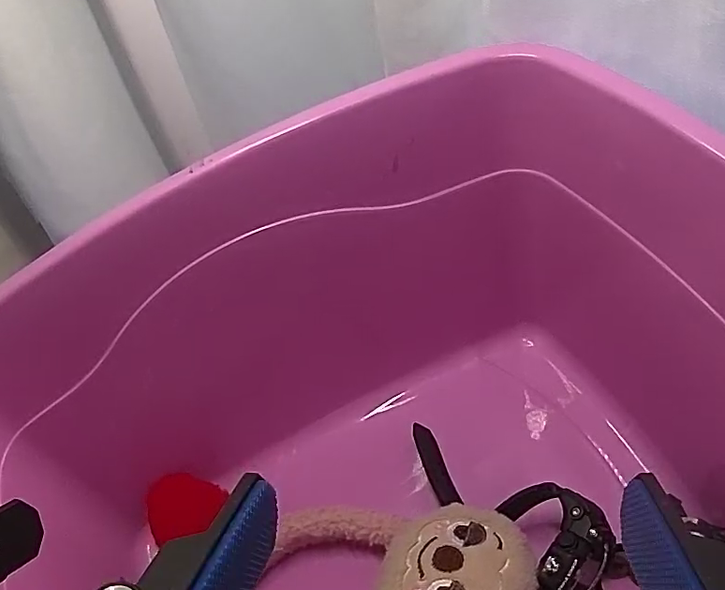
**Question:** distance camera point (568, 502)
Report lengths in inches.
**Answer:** 9.3 in

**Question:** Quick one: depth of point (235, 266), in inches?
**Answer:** 10.7 in

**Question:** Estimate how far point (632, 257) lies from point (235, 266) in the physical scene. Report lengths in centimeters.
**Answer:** 18.5 cm

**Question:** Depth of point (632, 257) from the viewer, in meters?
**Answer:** 0.242 m

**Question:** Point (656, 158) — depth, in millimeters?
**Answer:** 203 mm

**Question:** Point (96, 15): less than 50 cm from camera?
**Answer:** yes

